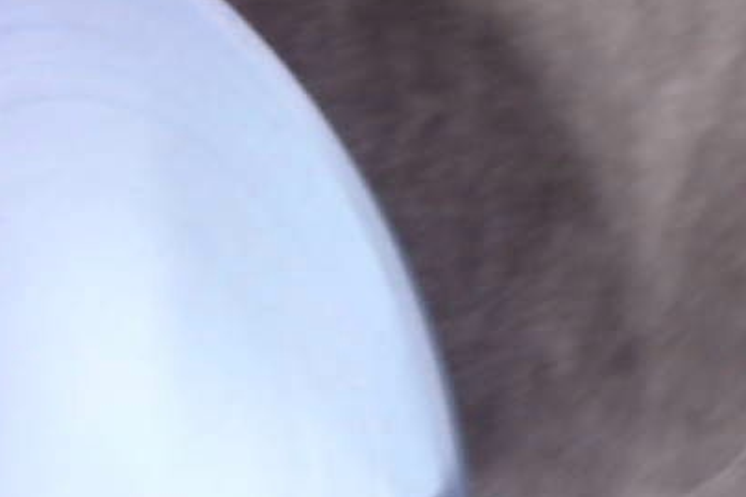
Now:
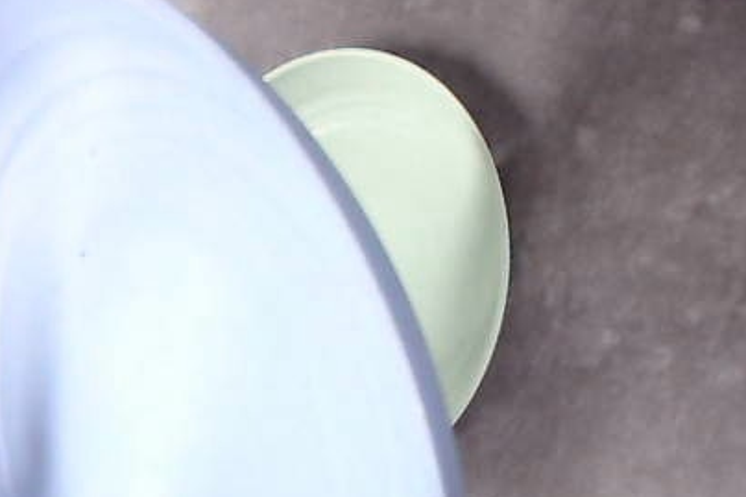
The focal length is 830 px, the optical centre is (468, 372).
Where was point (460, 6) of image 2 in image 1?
out of view
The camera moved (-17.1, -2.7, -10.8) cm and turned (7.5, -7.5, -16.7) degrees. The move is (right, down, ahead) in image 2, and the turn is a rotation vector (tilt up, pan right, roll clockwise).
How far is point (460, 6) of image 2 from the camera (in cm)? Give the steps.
In image 1: out of view, so can't triangulate
Estimated depth ~ 37.1 cm
